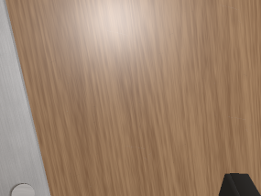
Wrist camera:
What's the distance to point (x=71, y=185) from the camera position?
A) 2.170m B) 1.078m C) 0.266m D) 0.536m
B
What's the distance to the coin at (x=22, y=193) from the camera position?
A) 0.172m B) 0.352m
B
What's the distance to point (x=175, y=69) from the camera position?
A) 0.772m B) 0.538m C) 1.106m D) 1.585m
C
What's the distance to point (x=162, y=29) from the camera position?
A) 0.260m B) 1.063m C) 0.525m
B
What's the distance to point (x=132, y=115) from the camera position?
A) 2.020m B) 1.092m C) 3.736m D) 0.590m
B
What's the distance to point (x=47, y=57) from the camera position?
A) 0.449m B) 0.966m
B
